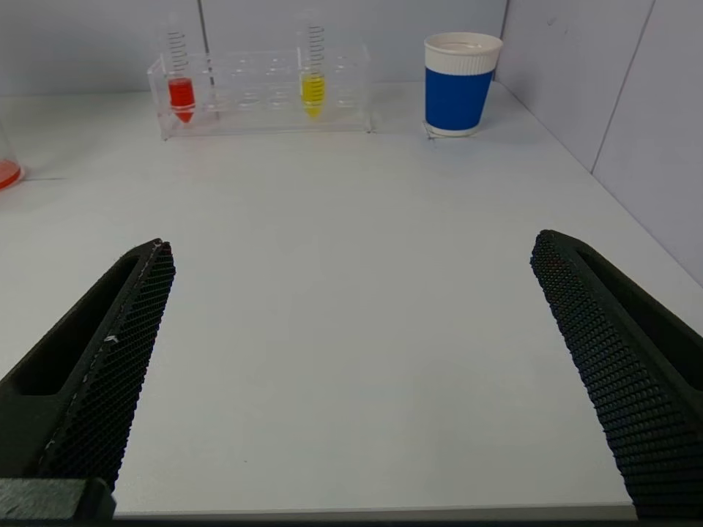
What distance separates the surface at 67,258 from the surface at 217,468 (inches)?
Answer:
about 8.9 in
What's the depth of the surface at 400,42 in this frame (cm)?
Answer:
about 65.4 cm
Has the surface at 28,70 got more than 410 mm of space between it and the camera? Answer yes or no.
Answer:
yes
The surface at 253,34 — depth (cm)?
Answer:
about 63.1 cm
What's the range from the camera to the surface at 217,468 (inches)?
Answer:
about 8.8 in
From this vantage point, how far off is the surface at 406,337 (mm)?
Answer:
about 293 mm
